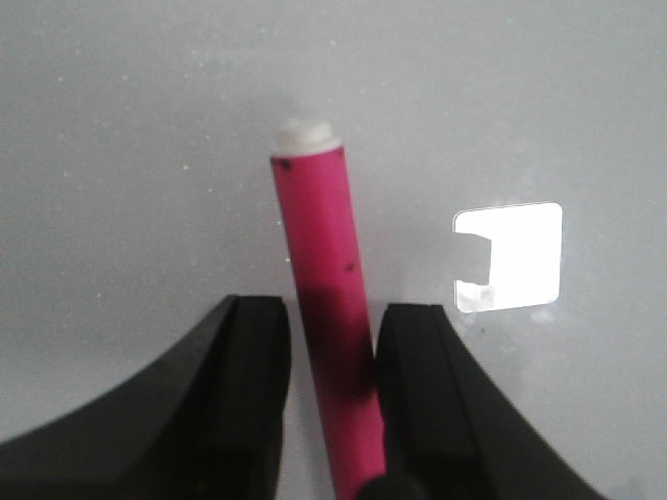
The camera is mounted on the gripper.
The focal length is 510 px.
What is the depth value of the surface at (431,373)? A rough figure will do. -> 90 mm
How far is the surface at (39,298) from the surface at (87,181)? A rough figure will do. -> 28 mm
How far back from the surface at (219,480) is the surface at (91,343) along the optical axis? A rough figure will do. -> 38 mm
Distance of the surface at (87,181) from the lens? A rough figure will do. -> 104 mm
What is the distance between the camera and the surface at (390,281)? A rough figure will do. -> 121 mm
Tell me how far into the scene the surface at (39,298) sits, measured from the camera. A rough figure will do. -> 110 mm
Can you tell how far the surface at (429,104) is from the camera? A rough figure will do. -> 108 mm
